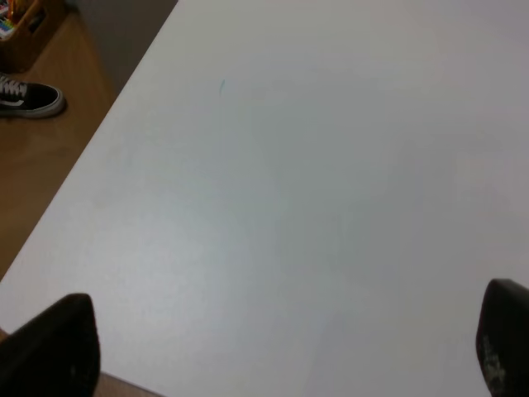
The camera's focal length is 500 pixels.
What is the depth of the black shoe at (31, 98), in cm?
138.6
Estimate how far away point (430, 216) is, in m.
0.389
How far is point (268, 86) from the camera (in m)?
0.449
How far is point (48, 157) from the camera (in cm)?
135.0
